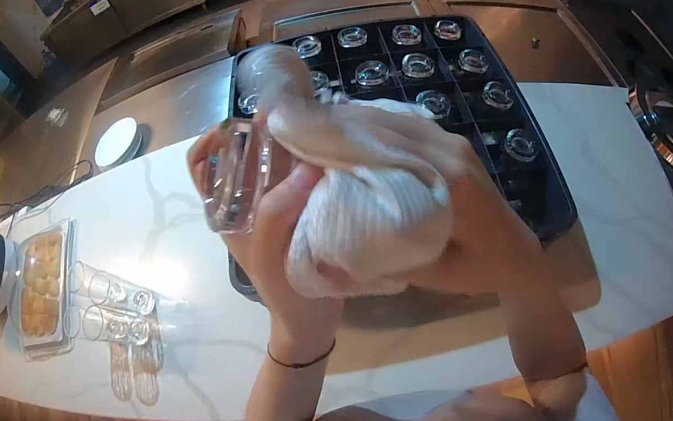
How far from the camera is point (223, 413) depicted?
0.498 meters

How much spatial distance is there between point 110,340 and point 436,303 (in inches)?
25.96

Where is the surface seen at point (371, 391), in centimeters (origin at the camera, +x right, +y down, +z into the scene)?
(4.9, 27.0, 46.1)

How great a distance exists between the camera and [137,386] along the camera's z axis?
526mm

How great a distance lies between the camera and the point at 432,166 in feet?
0.413

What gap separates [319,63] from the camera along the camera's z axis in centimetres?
61.6

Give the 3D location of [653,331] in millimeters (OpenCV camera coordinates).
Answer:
(1620, 569, 1099)

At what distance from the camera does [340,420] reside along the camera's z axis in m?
0.320

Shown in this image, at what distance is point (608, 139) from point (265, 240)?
812 mm

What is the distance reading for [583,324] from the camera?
456mm

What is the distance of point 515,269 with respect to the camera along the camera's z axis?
167 millimetres

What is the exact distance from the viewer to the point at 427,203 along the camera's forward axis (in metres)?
0.116

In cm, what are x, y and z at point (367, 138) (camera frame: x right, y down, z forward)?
(1.1, -2.6, 12.2)

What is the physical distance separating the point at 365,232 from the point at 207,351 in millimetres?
539

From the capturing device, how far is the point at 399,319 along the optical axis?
0.495 meters
